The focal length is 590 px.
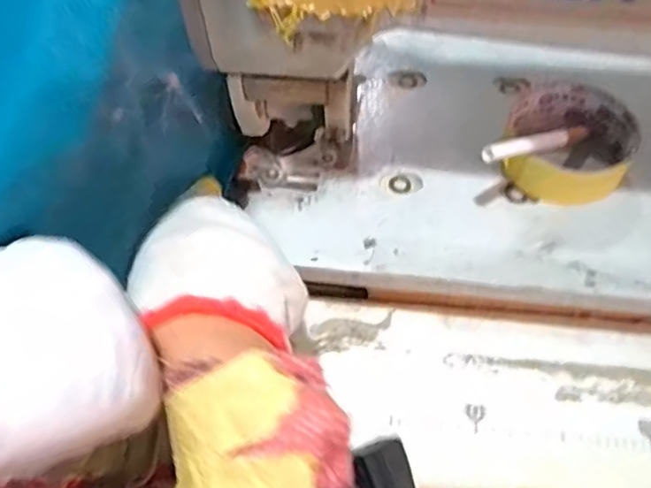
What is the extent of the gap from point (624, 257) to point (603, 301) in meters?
0.030

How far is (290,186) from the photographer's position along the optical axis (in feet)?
1.270

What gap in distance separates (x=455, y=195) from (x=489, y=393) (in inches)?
4.97

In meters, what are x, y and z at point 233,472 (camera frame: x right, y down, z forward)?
(-0.033, 0.082, 0.210)

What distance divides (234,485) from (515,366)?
22.6 centimetres

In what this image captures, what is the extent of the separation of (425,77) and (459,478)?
0.924ft

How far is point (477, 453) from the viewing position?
34.5 cm

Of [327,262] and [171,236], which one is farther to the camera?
[327,262]

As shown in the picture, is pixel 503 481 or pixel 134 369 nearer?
pixel 134 369

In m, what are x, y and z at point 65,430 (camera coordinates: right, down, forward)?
(-0.087, 0.063, 0.197)

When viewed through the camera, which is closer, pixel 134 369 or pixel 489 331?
pixel 134 369

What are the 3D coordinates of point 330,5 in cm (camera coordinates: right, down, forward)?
(0.2, -10.7, 26.4)

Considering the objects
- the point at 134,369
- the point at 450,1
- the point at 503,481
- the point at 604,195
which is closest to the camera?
the point at 134,369

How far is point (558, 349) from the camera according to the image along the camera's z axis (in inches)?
14.98

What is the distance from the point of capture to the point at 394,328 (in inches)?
15.28

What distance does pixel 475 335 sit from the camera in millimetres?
386

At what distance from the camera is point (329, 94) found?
34.1 centimetres

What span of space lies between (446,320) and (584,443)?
4.20 inches

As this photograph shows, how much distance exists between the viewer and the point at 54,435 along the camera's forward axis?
195 millimetres

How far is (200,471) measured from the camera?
21.5 cm

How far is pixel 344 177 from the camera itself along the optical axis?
393mm

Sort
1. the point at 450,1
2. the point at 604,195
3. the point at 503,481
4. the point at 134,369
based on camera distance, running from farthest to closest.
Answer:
the point at 604,195 > the point at 503,481 > the point at 450,1 > the point at 134,369

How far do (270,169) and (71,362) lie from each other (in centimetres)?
22.1
